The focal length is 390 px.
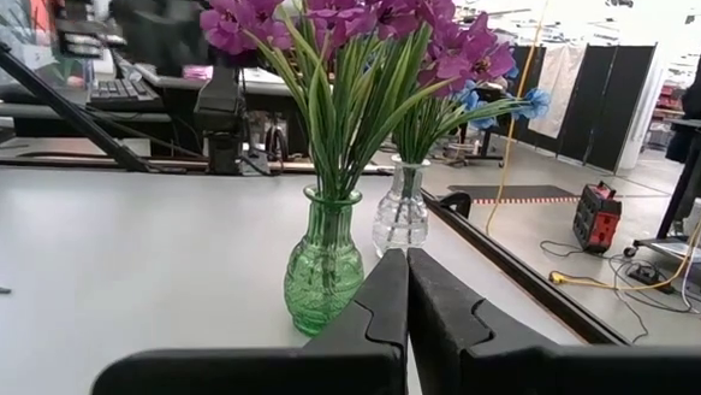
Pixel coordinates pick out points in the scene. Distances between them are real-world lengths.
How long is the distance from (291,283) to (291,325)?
2.08 inches

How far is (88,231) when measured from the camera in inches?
19.42

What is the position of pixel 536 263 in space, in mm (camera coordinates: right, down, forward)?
(1323, 465, 2696)

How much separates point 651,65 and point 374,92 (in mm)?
5916

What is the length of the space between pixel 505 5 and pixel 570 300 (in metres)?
5.379

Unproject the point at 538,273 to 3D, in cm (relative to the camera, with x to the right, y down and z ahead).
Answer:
(24.0, 9.8, 48.6)

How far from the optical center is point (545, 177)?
492.6 cm

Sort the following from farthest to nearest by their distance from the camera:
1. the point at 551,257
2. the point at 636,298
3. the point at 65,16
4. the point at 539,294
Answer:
the point at 551,257, the point at 636,298, the point at 539,294, the point at 65,16

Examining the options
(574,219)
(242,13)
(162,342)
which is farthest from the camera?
(574,219)

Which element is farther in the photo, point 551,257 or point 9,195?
point 551,257

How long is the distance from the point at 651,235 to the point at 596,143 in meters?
2.291

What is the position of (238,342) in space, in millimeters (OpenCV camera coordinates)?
(-95, 124, 338)

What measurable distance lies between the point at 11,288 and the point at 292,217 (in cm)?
32.5

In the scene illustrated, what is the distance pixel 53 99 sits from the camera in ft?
2.126

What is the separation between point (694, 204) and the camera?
2.865 m

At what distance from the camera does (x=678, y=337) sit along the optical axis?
200.9 cm

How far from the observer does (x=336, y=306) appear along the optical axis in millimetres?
348

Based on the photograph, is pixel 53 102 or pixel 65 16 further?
pixel 53 102

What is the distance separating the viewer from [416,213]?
1.599 ft

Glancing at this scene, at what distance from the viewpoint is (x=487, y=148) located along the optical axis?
5.543m

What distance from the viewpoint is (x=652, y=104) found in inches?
189.79

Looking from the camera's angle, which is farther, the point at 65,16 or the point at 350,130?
the point at 65,16

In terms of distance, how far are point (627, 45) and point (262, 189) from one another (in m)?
5.831
